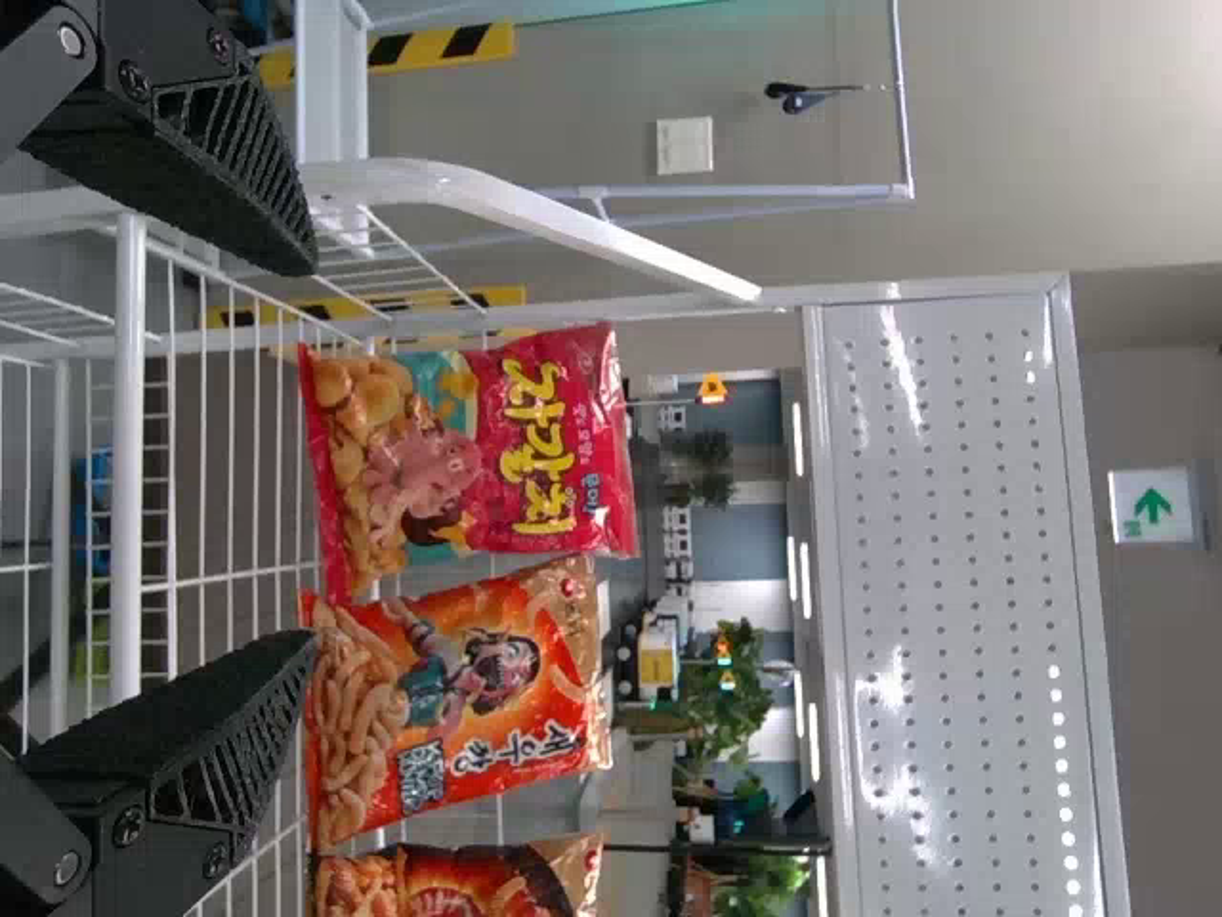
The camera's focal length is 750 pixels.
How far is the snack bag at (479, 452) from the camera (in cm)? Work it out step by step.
Real size ≈ 21.5 cm
Edges: (316, 473), (625, 434)
Size in the image = √((625 - 316)² + (473 - 434)²) = 311 px
Depth = focal length × real size / size in the image = 750 × 21.5 / 311 = 51.8 cm
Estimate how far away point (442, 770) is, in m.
0.498
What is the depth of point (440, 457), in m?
0.506
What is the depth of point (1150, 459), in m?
2.218
